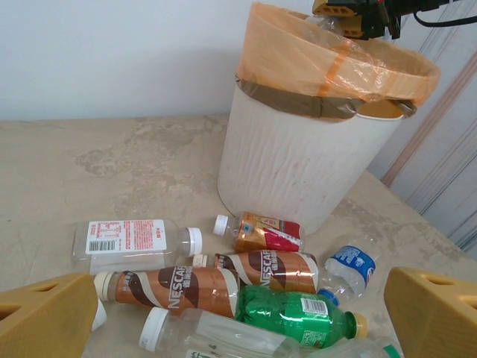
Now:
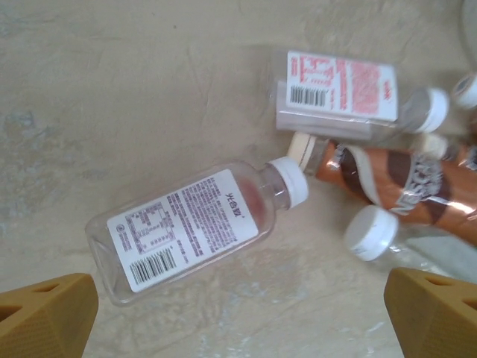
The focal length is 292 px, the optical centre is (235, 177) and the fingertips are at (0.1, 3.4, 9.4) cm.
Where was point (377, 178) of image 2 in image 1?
[153, 287]
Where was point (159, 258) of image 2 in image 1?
out of view
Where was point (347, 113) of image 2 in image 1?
[131, 251]
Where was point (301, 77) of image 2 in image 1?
[97, 234]
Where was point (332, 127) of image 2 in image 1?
[130, 262]
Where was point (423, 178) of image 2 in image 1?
[180, 278]
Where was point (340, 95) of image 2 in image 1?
[126, 241]
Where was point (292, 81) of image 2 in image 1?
[90, 238]
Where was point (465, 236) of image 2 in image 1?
[219, 311]
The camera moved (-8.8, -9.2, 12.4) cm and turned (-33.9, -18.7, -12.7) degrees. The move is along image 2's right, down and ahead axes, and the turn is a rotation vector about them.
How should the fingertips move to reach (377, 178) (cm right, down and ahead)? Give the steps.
Match in image 1: (153, 287)
Lens distortion: small
With the camera's turn undone = (153, 287) rotated by (33.9, 18.7, 12.7) degrees = (252, 98)
Shift in x = 252 - 377 = -125 px
Pixels from centre = 252 - 235 = 17 px
Depth = (focal length × move right - pixels from centre × move ahead) / shift = (292 × (-8.8) - 17 × 12.4) / (-125) = (-2569.6 - 210.8) / (-125) = -2780.4 / (-125) = 22.2 cm
Right of the camera = (x - centre x) × depth / focal length = (377 - 235) × 22.2 / 292 = 10.8 cm
Down from the camera = (y - centre y) × depth / focal length = (178 - 177) × 22.2 / 292 = 0.1 cm
Offset = (right, down, depth) - fingertips = (10.8, 0.1, 22.2) - (0.1, 3.4, 9.4) = (10.7, -3.3, 12.8) cm
If I closed now, would that point be between the fingertips? no
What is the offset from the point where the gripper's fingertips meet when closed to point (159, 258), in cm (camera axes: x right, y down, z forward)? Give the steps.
Match in image 1: out of view, so can't triangulate
Depth by eye ≈ 19.4 cm
Right of the camera = (x - centre x) × depth / focal length = (159 - 235) × 19.4 / 292 = -5.0 cm
Down from the camera = (y - centre y) × depth / focal length = (258 - 177) × 19.4 / 292 = 5.4 cm
Offset = (right, down, depth) - fingertips = (-5.0, 5.4, 19.4) - (0.1, 3.4, 9.4) = (-5.1, 2.0, 10.0) cm
If I closed now, would that point be between the fingertips? no
